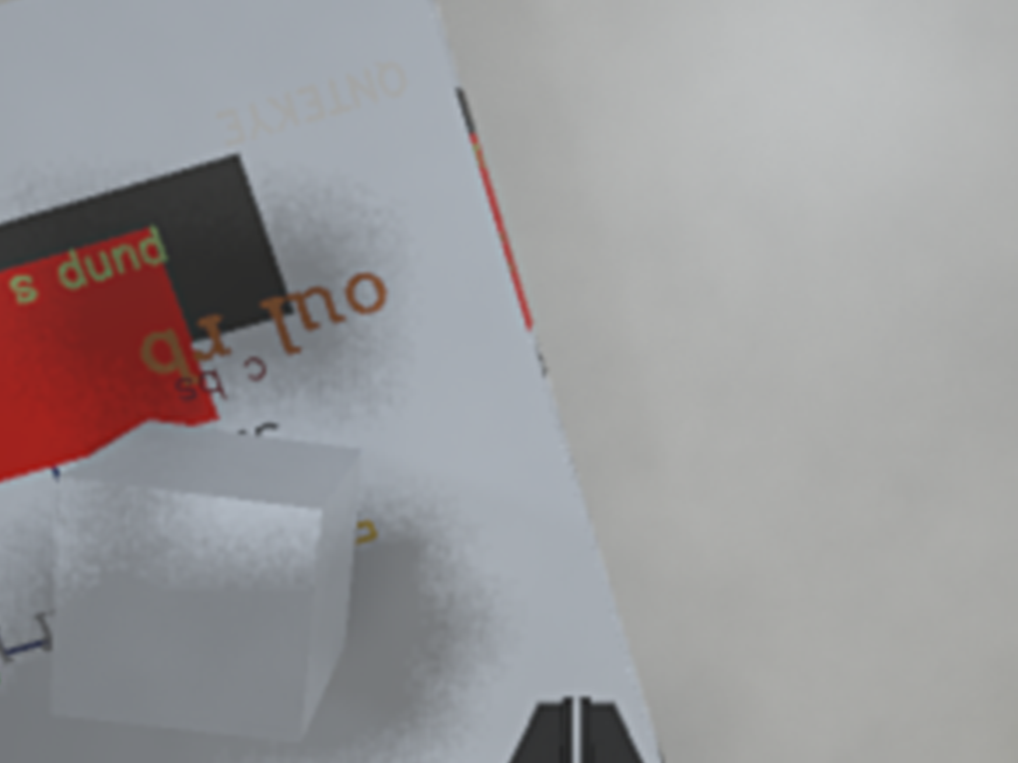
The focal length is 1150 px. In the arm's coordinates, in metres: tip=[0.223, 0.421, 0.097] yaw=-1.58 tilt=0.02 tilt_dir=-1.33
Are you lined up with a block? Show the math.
Block: pixel (204, 579)
Where the gripper would land: (567, 474)
Error right in the image ≈ -0.070 m
Error up in the image ≈ -0.008 m
Image right, in the arm's axes = (cos(yaw), sin(yaw)) = (cos(-1.58), sin(-1.58)) = (-0.009, -1.000)
Image up, in the arm's axes = (-sin(yaw), cos(yaw)) = (1.000, -0.009)
Move = error right × image right + error up × image up = -0.070 × (-0.009, -1.000) + (-0.008) × (1.000, -0.009) = (-0.007, 0.070) m
New position = tip + move = (0.223, 0.421) + (-0.007, 0.070) = (0.216, 0.491) m
Length of the move = √((-0.007)² + 0.070²) = 0.070 m
Lined up (within 0.02 m)? 0.070 ≥ 0.02, so no
